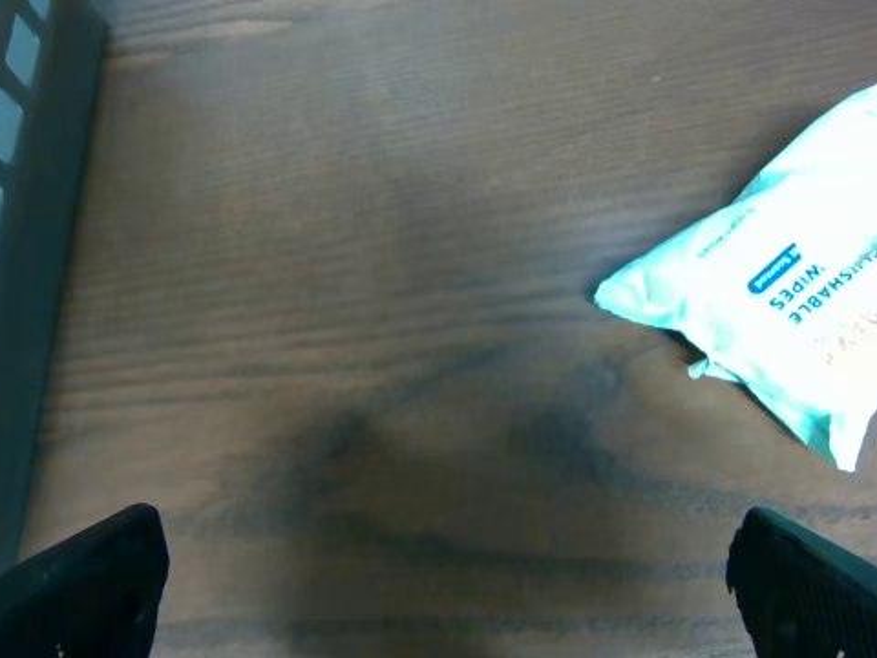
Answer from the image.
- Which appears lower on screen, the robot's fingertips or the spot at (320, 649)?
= the spot at (320, 649)
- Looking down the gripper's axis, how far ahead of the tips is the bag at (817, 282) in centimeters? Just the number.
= 7.7
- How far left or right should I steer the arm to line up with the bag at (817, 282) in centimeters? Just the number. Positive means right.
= +10.1
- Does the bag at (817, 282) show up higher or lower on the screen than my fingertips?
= higher
